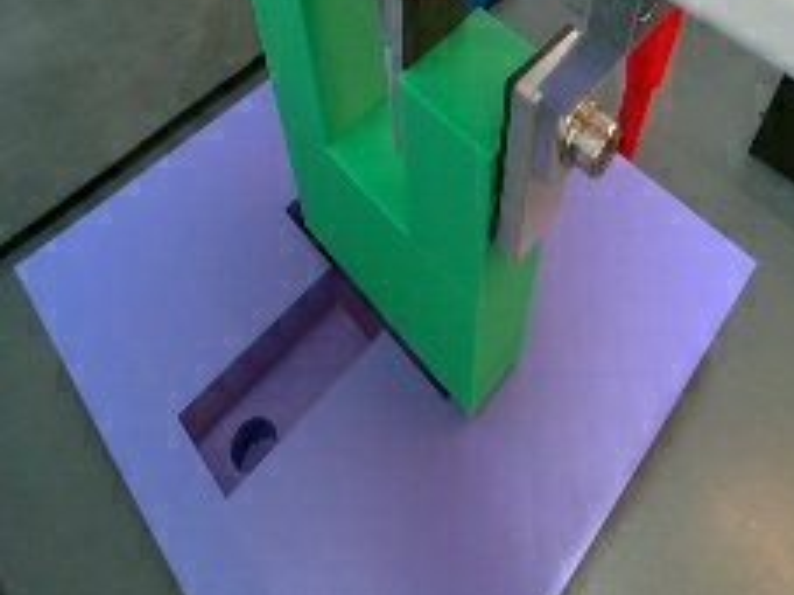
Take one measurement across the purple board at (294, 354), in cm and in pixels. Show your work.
Real size ≈ 23.7 cm
Edges: (81, 225), (592, 535)
Apparent size = √((592 − 81)² + (535 − 225)²) = 598 px
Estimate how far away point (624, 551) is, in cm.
23.5
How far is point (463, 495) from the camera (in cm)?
19.2
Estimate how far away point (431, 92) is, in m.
0.131
